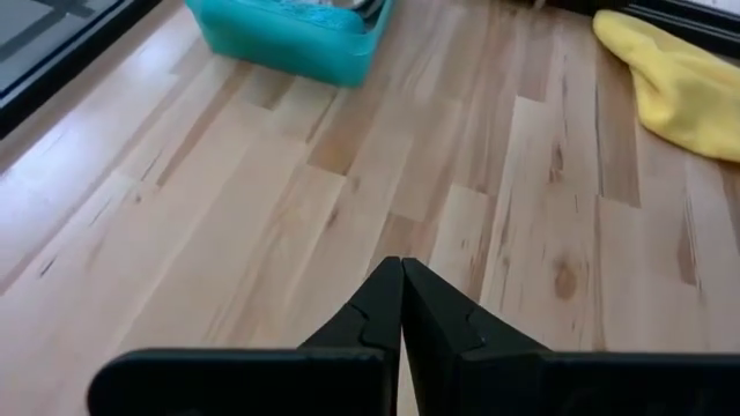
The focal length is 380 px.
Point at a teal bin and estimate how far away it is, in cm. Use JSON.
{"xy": [290, 35], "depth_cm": 34.4}
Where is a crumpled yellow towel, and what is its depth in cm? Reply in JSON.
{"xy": [681, 82], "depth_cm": 39.3}
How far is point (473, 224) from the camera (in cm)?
31.8
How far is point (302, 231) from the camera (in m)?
0.297
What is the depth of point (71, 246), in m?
0.269
